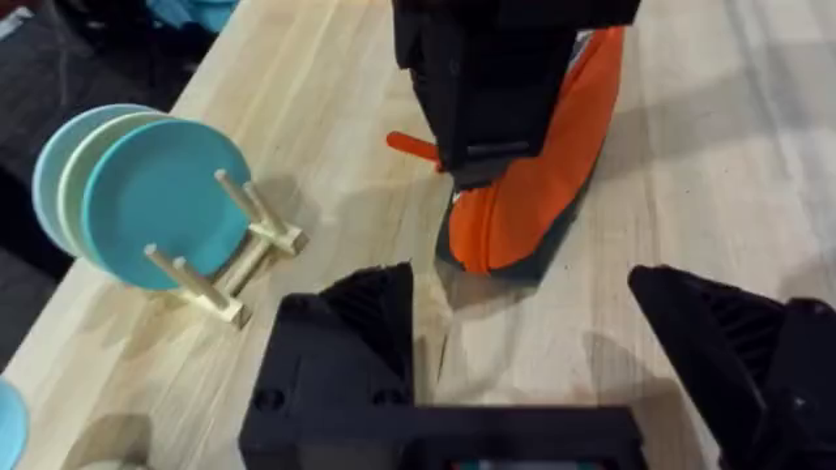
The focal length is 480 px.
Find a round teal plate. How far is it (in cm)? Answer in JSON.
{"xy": [158, 201], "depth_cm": 30.6}
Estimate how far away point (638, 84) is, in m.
0.408
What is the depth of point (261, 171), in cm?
41.8
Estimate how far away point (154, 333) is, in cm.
34.3
